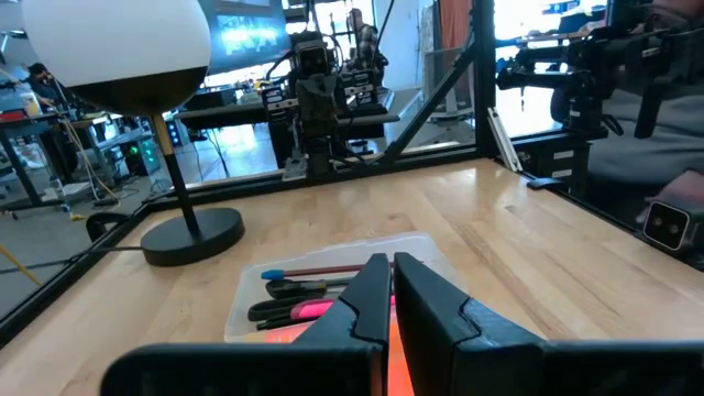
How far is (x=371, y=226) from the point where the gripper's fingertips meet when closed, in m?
0.43

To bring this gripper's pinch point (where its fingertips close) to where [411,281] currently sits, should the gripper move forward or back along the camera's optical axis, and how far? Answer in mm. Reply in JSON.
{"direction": "back", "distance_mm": 25}

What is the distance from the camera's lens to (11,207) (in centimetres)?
355.2

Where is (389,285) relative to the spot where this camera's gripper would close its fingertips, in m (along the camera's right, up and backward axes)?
(-0.002, -0.001, 0.023)

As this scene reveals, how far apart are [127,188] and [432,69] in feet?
11.16

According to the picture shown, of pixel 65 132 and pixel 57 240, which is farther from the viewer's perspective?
pixel 65 132

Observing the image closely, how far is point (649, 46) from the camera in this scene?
0.55 metres

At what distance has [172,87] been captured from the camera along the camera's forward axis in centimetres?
44.4

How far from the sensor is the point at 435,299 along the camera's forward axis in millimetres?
74

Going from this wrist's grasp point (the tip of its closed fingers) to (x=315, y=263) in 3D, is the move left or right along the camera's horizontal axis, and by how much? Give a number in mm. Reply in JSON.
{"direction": "left", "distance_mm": 59}

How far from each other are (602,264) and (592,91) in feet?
1.72

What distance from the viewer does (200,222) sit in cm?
57.8

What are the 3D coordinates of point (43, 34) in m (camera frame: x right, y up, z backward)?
(-0.339, 0.182, -0.384)

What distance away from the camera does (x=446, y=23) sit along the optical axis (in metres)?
3.58

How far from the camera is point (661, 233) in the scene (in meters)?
0.38

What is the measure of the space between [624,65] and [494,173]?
304mm

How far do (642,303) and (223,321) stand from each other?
405 millimetres

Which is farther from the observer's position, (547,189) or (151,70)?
(547,189)

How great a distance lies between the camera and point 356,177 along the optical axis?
2.479 feet

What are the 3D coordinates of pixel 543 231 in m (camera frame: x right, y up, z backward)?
(0.243, -0.038, -0.455)

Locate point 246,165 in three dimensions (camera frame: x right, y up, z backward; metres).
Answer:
(-0.936, 0.313, -3.085)

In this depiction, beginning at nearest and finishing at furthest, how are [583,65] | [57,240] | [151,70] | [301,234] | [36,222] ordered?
1. [151,70]
2. [301,234]
3. [583,65]
4. [57,240]
5. [36,222]

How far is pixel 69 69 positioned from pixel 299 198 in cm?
39.0

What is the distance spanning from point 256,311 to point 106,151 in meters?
4.36

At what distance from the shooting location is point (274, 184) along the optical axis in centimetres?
74.2

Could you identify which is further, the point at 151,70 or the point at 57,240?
the point at 57,240

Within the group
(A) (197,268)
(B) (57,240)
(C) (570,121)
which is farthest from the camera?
(B) (57,240)
